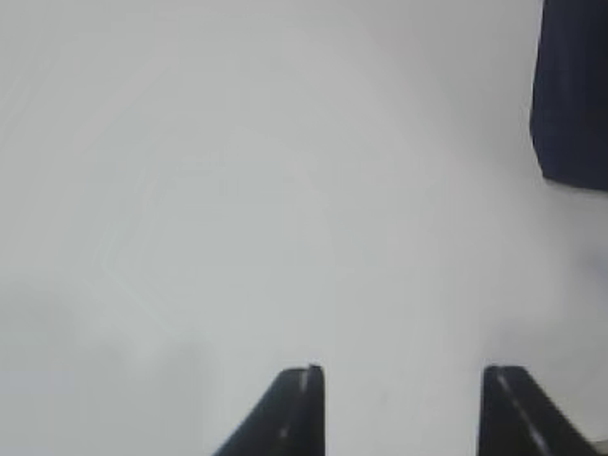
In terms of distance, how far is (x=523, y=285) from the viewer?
1.264ft

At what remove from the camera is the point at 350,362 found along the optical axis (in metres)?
0.377

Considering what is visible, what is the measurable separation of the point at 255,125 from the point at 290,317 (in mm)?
134

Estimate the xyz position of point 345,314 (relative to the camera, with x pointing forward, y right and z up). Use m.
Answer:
(0.392, 0.020, -0.042)

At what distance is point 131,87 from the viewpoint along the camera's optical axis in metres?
0.510

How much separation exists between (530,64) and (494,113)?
4.5cm

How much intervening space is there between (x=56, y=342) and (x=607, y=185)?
28.3cm

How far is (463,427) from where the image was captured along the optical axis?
350 mm

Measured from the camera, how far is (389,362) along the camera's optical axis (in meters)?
0.373

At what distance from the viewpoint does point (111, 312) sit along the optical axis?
414 millimetres

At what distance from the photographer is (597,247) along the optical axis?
0.390 metres

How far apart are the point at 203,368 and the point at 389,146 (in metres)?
0.160

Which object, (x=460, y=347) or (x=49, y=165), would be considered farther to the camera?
(x=49, y=165)

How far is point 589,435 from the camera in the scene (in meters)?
0.338

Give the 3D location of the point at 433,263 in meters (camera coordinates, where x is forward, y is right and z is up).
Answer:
(0.400, 0.065, -0.018)

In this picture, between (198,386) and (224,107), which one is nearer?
(198,386)

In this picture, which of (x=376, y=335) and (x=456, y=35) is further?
(x=456, y=35)

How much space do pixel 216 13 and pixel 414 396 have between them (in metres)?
0.302

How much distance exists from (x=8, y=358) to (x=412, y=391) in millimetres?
195

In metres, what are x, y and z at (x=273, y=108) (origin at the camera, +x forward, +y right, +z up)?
(0.481, -0.018, 0.071)

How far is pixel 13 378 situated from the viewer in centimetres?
40.0
